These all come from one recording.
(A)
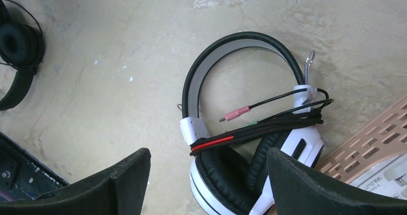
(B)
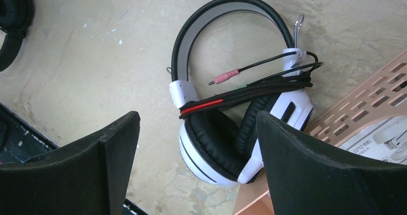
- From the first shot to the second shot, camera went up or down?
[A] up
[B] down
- [B] down
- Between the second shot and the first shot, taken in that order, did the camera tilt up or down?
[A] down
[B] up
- [B] up
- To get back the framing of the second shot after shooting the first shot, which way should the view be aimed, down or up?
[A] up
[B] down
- [B] down
